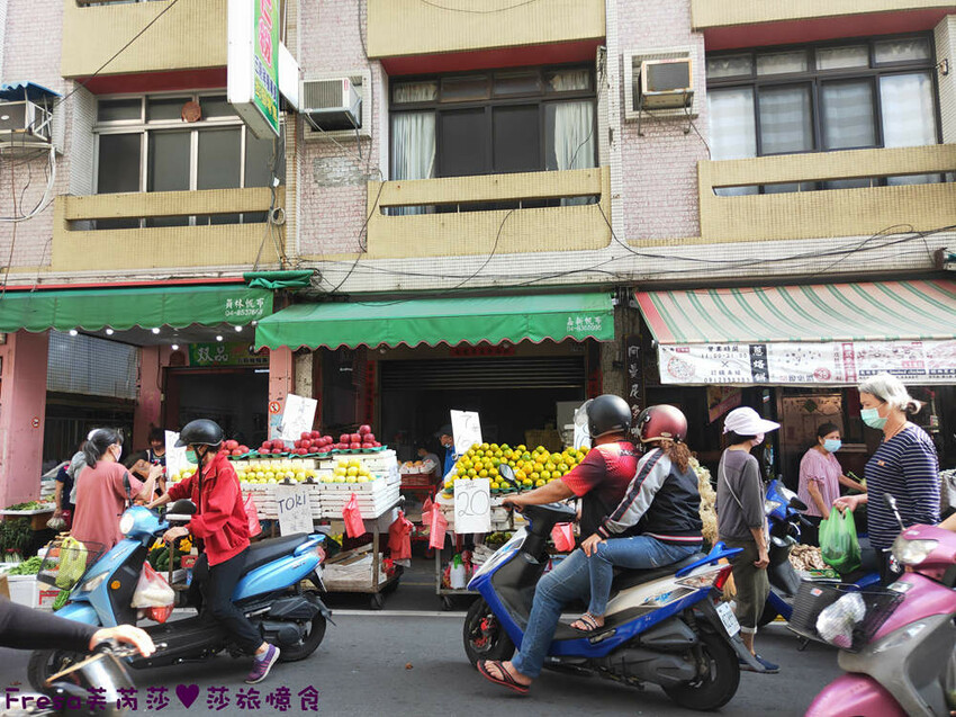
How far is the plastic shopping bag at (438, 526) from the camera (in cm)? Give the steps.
Edges: (438, 503), (434, 549)
Physical size ≈ 35.6 cm
Size in the image = √((438 − 434)² + (549 − 503)²) = 46 px
Focal length ≈ 640 px
Depth = focal length × physical size ÷ size in the image = 640 × 35.6 ÷ 46 = 495.3 cm
